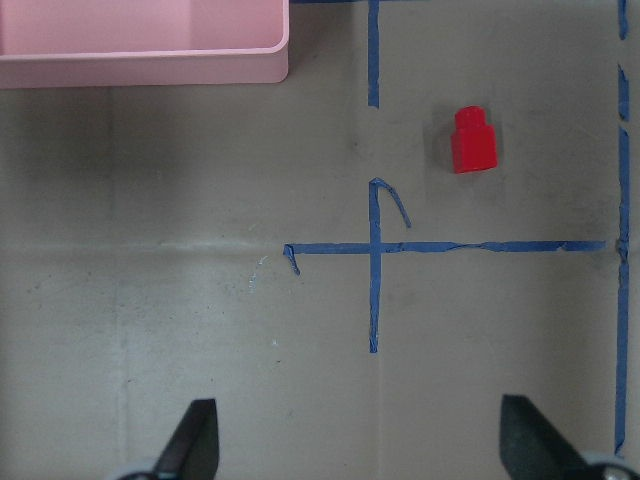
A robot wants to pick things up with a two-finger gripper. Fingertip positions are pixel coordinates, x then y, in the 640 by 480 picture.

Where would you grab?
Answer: [[464, 183], [473, 100]]

